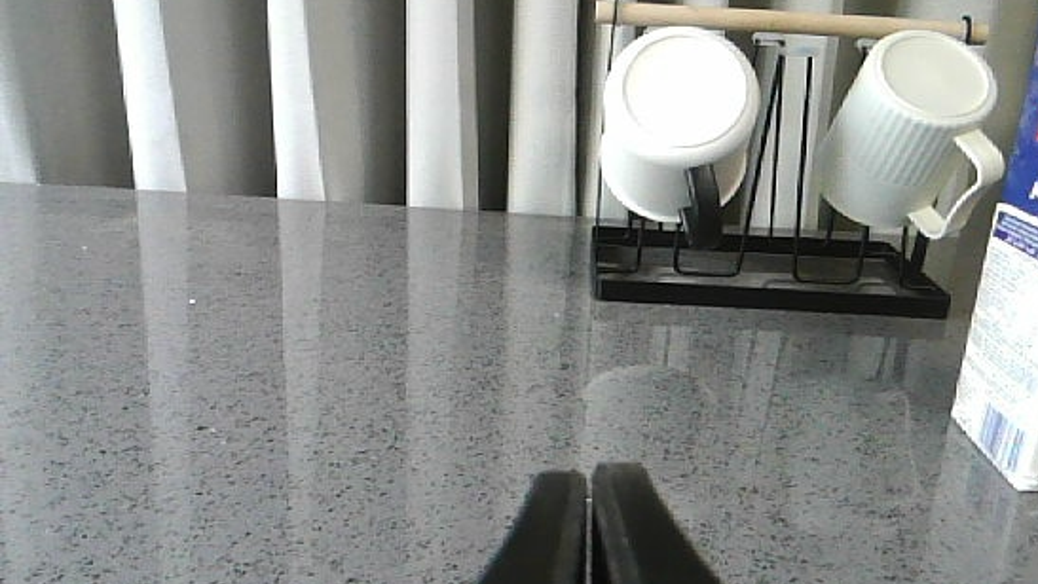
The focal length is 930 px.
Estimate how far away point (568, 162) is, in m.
0.759
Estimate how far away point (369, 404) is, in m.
0.436
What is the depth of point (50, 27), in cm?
74.2
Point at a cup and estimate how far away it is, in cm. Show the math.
Position in the image: (921, 95)
Endpoints: (875, 229), (968, 49)
Size in the image = sqrt((968 - 875)^2 + (229 - 49)^2) = 203 px
Actual size ≈ 11.8 cm
Distance = focal length * actual size / size in the image = 930 * 11.8 / 203 = 54.1 cm
